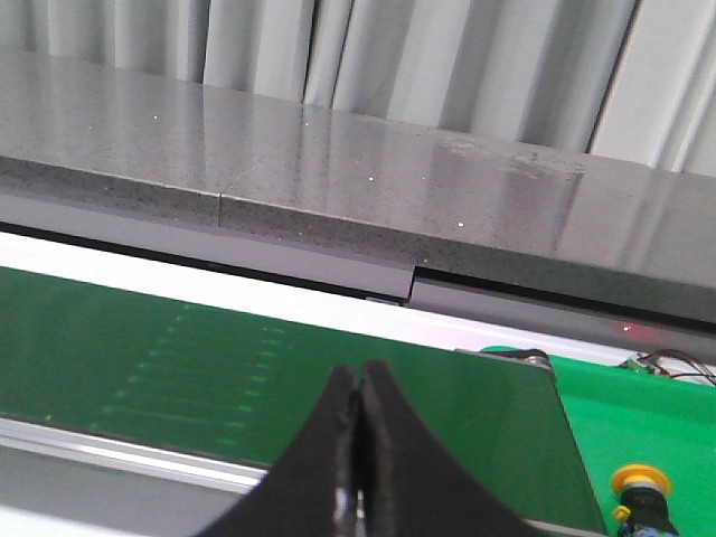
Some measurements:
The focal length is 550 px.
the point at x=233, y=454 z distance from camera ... 30.8 centimetres
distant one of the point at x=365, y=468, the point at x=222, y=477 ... the point at x=222, y=477
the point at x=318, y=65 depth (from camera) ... 110.9 centimetres
